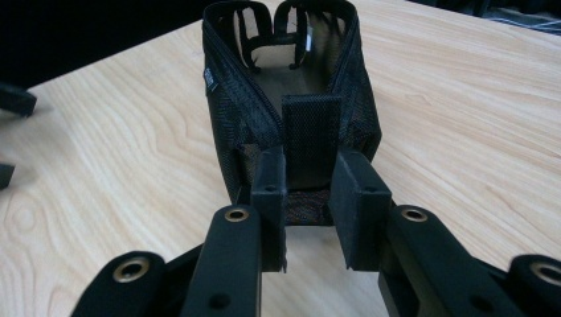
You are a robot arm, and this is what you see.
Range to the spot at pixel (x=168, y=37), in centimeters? 36.8 centimeters
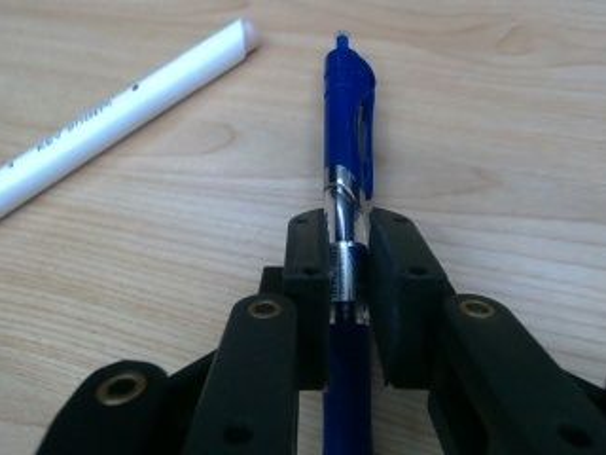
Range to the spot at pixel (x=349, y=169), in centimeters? 10.3 centimeters
